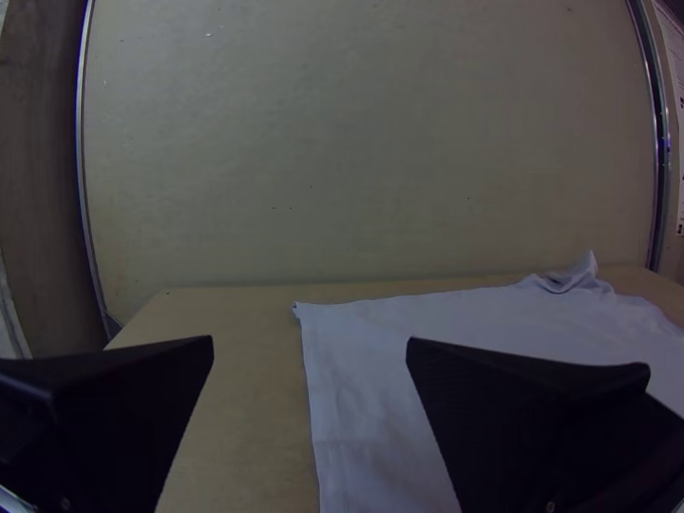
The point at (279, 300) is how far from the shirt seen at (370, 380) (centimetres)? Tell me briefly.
The distance from the shirt seen at (370, 380) to the point at (279, 300) is 22.2 centimeters.
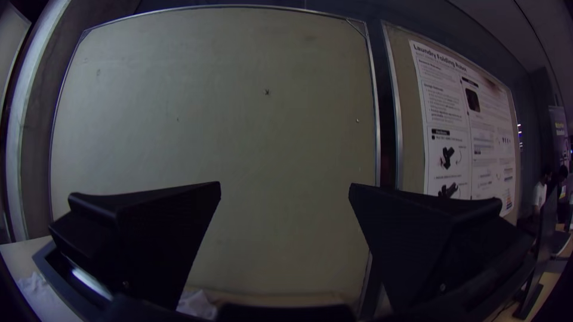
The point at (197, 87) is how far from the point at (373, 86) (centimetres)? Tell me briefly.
The distance from the point at (373, 86) to the point at (197, 87) is 61.0 centimeters.
